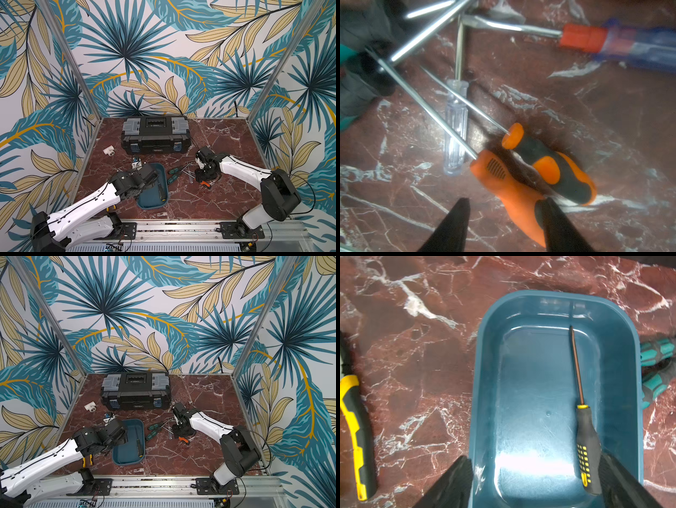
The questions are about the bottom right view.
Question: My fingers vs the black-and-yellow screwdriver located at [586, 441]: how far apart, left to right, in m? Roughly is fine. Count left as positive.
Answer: -0.06

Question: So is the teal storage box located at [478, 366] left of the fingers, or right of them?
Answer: left

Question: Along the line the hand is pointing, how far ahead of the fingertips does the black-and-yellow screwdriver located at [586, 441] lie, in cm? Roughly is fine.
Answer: 9

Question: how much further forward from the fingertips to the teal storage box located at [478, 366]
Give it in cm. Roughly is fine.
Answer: 8

